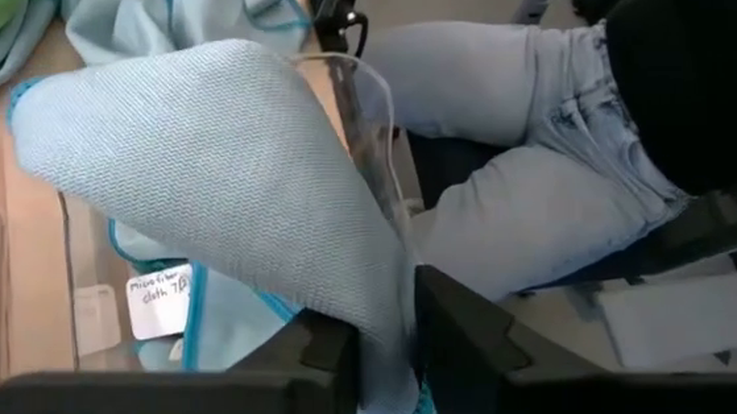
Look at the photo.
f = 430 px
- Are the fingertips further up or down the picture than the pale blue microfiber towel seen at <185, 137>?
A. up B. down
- B. down
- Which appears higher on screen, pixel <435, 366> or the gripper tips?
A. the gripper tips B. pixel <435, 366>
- A. the gripper tips
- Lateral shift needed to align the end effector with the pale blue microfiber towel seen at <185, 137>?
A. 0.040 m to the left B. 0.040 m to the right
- A. 0.040 m to the left
